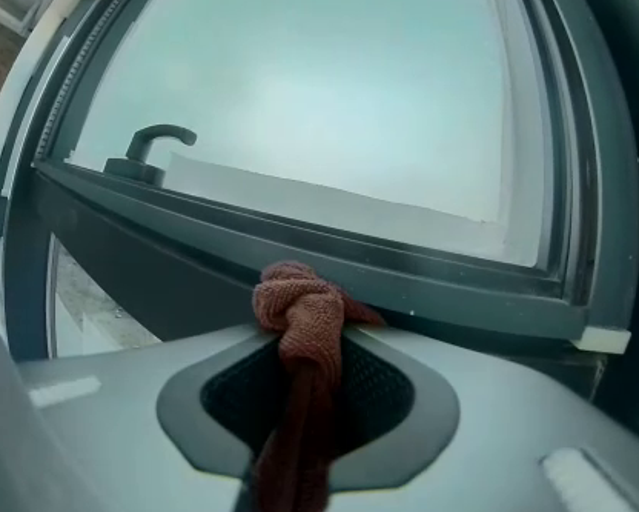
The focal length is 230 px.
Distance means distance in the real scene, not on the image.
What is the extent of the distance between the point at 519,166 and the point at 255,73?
27.3 centimetres

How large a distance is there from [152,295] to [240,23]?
347 mm

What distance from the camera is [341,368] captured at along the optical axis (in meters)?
0.09

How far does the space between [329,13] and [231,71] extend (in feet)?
0.45

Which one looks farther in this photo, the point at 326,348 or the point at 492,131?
the point at 492,131

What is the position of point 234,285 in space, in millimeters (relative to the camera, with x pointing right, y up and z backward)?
(-46, -17, -123)

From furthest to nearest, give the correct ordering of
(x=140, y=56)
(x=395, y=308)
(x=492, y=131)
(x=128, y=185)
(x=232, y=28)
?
1. (x=140, y=56)
2. (x=232, y=28)
3. (x=128, y=185)
4. (x=492, y=131)
5. (x=395, y=308)

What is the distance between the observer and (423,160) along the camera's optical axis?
6.47 inches

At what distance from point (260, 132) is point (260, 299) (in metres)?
0.17

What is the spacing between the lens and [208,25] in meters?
0.23

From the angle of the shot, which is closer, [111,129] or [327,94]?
[327,94]

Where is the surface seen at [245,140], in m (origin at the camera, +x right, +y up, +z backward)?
(-0.075, 0.113, -0.205)

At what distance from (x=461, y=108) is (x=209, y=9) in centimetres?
42.1

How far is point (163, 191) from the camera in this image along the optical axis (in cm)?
16.5

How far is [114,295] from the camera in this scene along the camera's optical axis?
0.17 m

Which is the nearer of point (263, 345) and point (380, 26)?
point (263, 345)

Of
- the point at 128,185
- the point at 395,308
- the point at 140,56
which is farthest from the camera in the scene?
the point at 140,56

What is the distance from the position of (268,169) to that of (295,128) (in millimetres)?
47

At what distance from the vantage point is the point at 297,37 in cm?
18.7

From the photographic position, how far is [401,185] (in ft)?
0.56

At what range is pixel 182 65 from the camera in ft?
0.78

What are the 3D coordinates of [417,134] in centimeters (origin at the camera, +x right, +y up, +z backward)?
(8.1, 9.6, -16.4)

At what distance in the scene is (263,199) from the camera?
0.20 metres
